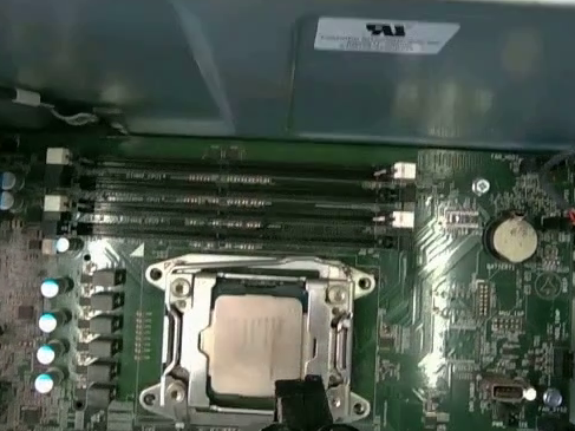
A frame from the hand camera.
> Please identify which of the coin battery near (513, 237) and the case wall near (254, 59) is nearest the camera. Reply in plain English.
Looking at the coin battery near (513, 237) and the case wall near (254, 59), what sits nearer the lens is the case wall.
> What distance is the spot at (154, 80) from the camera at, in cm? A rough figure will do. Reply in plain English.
From the lens, the spot at (154, 80) is about 15 cm away.
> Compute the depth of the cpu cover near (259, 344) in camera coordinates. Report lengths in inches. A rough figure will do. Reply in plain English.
The cpu cover near (259, 344) has a depth from the camera of 8 in.
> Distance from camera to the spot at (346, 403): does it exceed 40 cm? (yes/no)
No
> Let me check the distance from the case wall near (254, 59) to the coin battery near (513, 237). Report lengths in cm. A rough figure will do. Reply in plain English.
The actual distance between the case wall near (254, 59) and the coin battery near (513, 237) is close to 15 cm.
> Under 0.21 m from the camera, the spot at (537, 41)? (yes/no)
Yes
